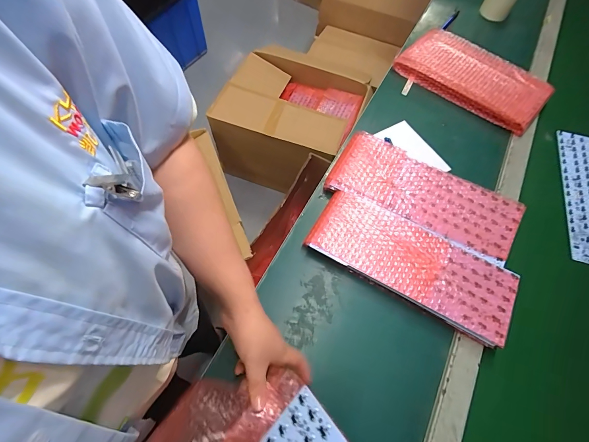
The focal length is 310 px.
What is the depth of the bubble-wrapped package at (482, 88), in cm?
71.3
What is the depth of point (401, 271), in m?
0.48
